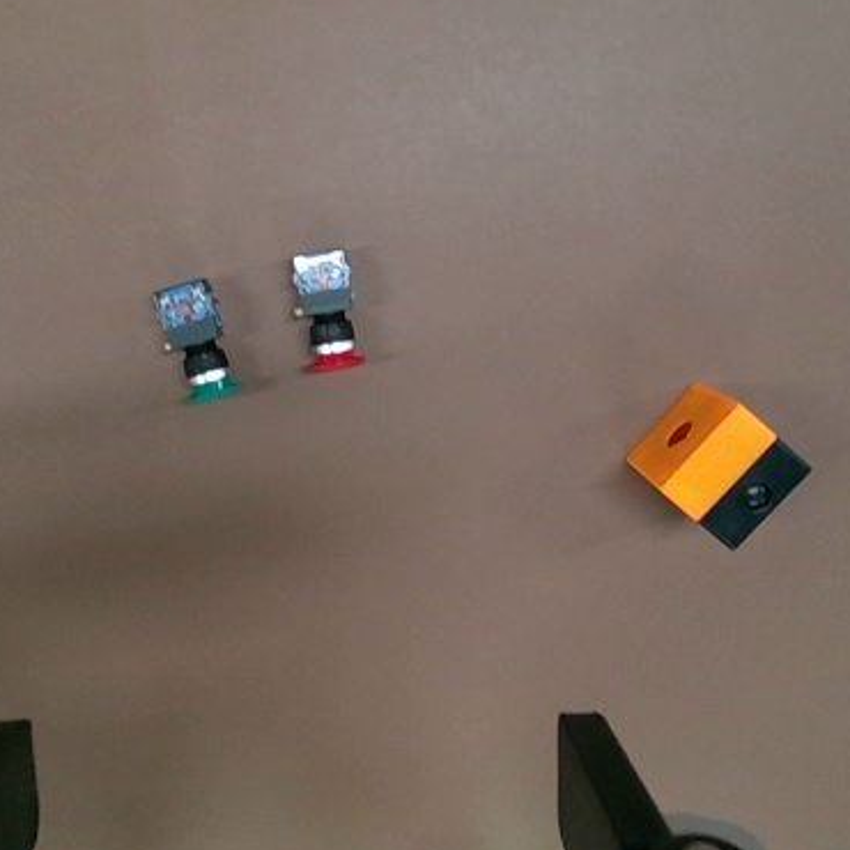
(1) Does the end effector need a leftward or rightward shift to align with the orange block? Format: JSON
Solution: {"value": "right"}
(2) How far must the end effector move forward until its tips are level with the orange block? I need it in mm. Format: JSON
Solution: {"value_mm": 379}
